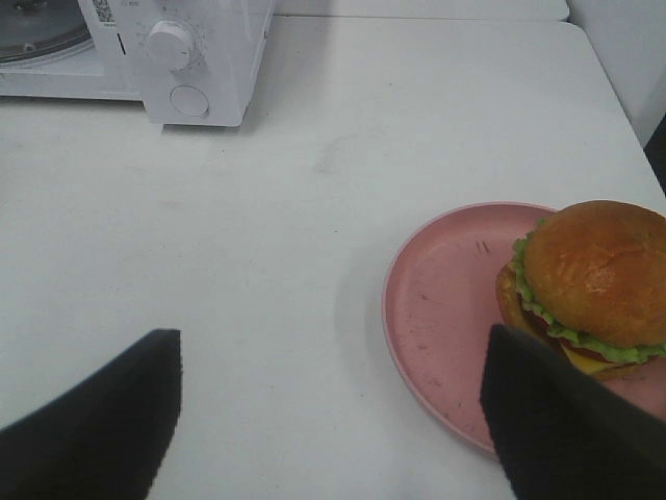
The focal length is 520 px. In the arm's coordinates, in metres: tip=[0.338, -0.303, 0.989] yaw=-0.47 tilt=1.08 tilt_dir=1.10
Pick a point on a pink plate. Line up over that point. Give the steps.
Pink plate: at (447, 314)
Where the gripper would land: below the picture
Offset right in the picture ≈ 0.092 m
Offset up in the picture ≈ 0.158 m
Picture right, in the arm's axes = (cos(yaw), sin(yaw)) = (cos(-0.47), sin(-0.47)) = (0.892, -0.453)
Picture up, in the arm's axes = (-sin(yaw), cos(yaw)) = (0.453, 0.892)
Move = offset right × picture right + offset up × picture up = 0.092 × (0.892, -0.453) + 0.158 × (0.453, 0.892) = (0.154, 0.099) m
New position = tip + move = (0.338, -0.303) + (0.154, 0.099) = (0.492, -0.204) m
Length of the move = √(0.154² + 0.099²) = 0.183 m
Lined up before moving (within 0.02 m)? 0.183 ≥ 0.02, so no
